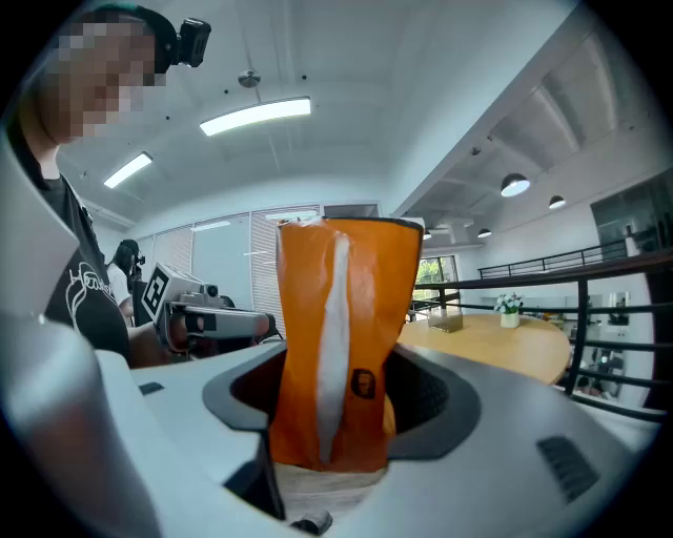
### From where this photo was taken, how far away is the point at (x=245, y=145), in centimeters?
Roughly 171.6 cm from the viewpoint.

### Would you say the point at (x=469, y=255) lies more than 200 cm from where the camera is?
Yes

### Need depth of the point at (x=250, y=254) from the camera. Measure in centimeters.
Close to 175.7 cm.

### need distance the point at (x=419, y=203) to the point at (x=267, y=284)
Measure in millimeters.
3941 mm or so.

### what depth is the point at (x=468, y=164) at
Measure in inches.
About 86.7 in from the camera.

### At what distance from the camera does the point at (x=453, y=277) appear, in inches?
I'd say 187.9 in.

